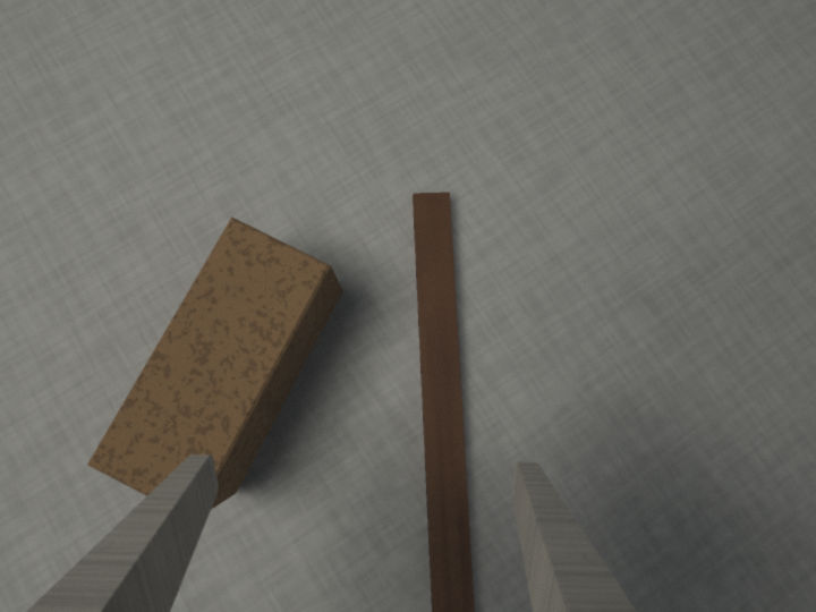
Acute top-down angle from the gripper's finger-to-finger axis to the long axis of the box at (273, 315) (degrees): 65 degrees
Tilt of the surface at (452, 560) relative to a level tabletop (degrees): 0 degrees
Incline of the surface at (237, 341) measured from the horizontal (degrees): 0 degrees
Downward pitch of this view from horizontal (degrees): 80 degrees
